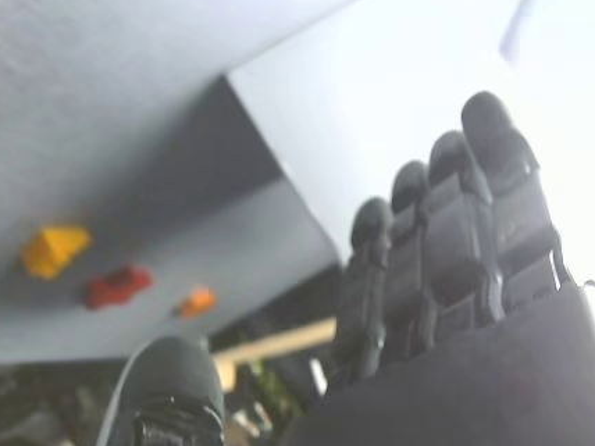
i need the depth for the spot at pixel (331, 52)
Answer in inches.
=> 11.2 inches.
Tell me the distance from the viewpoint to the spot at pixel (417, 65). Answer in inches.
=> 10.8 inches.
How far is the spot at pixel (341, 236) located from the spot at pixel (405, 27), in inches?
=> 5.3 inches.
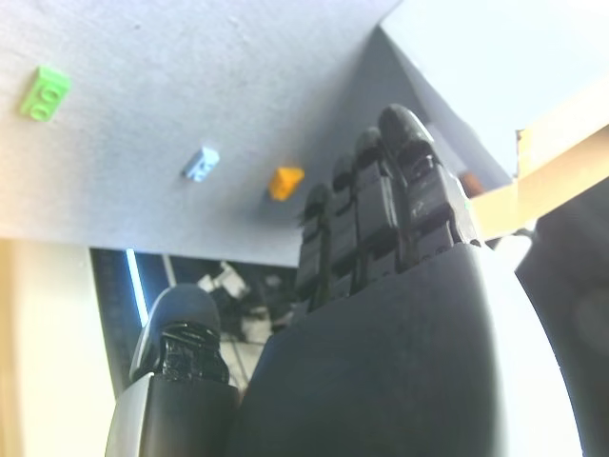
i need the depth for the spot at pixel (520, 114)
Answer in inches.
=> 7.2 inches.
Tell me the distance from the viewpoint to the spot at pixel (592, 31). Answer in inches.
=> 6.7 inches.
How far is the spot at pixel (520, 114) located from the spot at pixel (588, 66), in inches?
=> 1.6 inches.
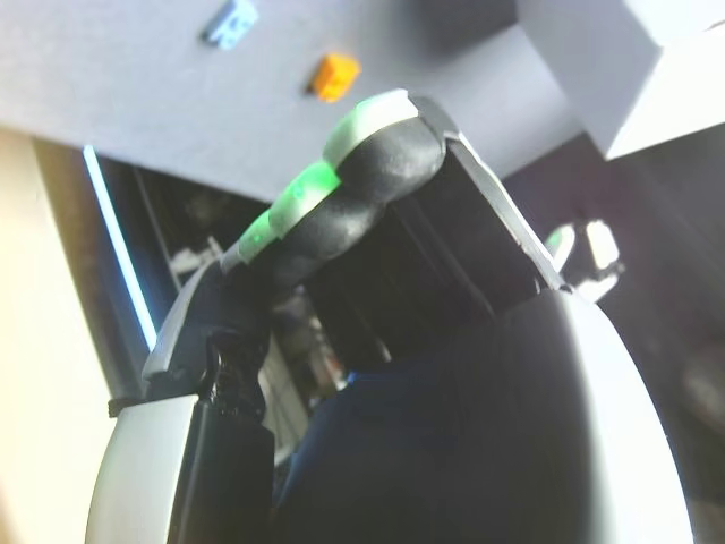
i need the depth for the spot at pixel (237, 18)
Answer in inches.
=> 9.6 inches.
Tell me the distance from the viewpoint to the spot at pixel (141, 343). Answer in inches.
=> 19.5 inches.
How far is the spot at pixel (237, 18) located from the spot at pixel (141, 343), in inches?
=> 16.7 inches.
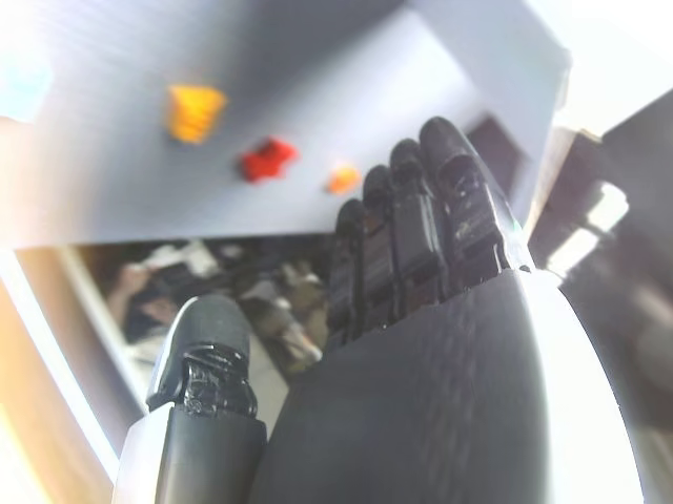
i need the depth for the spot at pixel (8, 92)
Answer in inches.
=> 6.5 inches.
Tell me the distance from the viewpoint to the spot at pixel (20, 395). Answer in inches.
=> 15.8 inches.
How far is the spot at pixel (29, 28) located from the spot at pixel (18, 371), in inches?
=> 17.3 inches.
